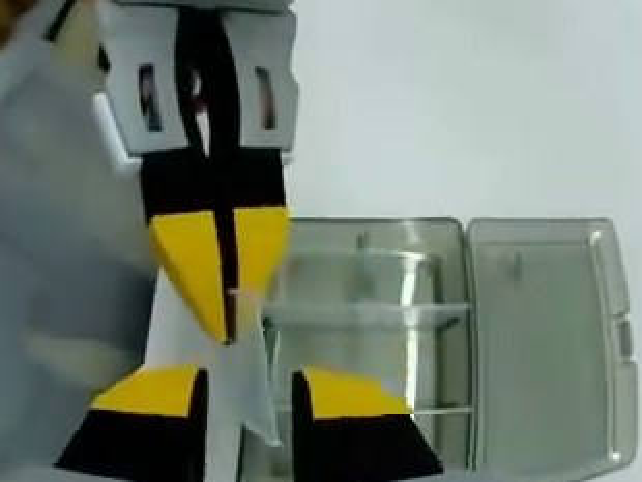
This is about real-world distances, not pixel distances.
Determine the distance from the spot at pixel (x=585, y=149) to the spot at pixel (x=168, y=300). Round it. 34 cm.
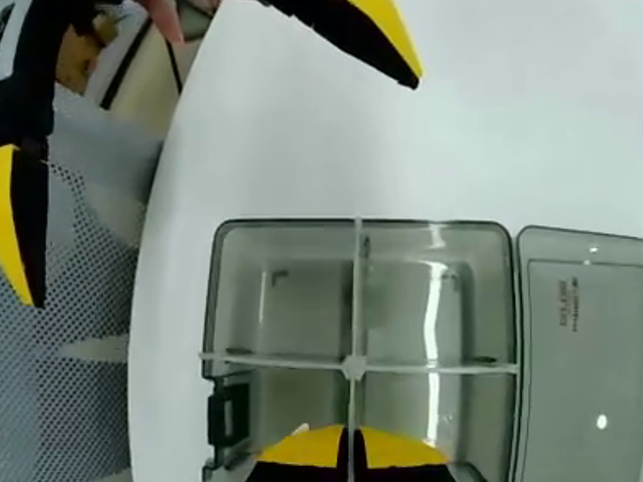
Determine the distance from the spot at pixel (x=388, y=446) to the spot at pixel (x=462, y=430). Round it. 7 cm.
